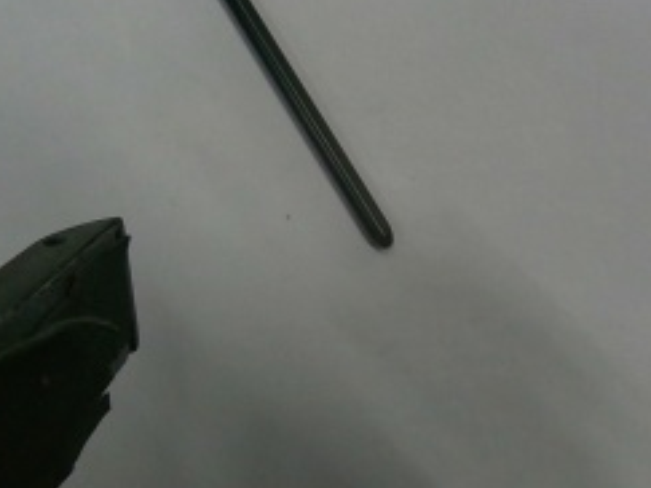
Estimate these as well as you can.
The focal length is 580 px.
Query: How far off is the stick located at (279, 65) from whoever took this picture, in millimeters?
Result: 148 millimeters
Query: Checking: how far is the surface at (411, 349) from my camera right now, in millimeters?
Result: 143 millimeters
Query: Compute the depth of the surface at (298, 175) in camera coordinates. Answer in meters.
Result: 0.147 meters
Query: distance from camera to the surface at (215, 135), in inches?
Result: 5.8 inches
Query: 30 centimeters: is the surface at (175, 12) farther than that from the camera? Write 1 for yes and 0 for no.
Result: 0
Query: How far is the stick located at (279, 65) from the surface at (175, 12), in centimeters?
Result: 3.1 centimeters
